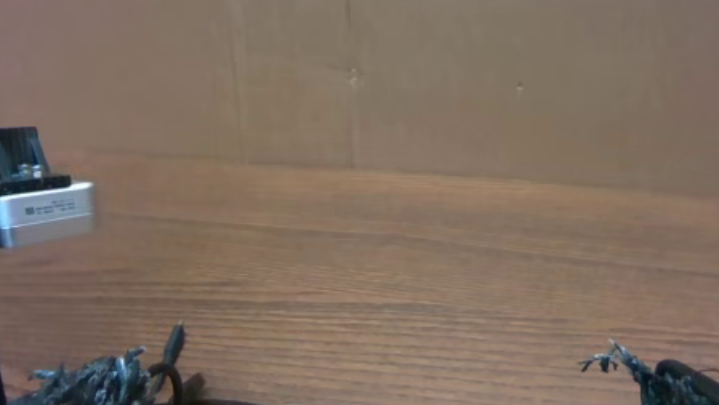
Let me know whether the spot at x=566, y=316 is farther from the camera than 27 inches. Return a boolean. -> false
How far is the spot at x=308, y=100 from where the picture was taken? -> ~25.0 inches
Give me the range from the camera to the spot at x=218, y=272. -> ~18.0 inches
